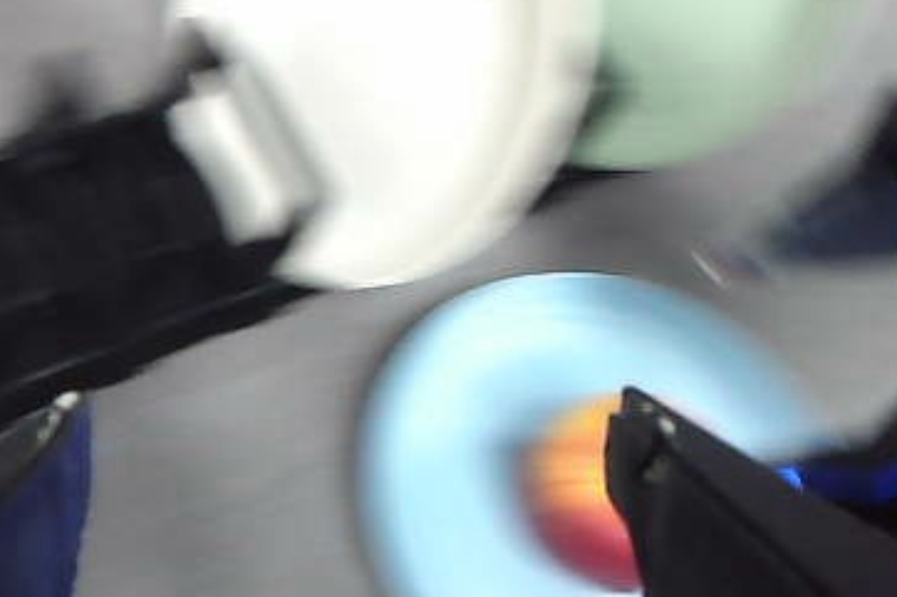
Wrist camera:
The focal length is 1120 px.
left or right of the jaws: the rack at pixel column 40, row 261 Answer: The rack at pixel column 40, row 261 is positioned to the gripper's left.
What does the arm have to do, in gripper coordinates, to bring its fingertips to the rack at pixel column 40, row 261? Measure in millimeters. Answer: The fingertips will meet the rack at pixel column 40, row 261 after a gripper-frame move of 127mm left, 111mm down and 304mm forward.
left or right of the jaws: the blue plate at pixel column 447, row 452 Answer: The blue plate at pixel column 447, row 452 is positioned to the gripper's right.
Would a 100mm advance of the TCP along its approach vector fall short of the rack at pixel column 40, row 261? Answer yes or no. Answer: yes
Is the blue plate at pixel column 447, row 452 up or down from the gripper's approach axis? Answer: In the tool frame, pointing straight at the blue plate at pixel column 447, row 452 requires the gripper to move down.
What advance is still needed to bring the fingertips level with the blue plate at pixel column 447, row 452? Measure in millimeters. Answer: The blue plate at pixel column 447, row 452 lies ahead of the gripper tips, along the gripper axis, by 284mm.
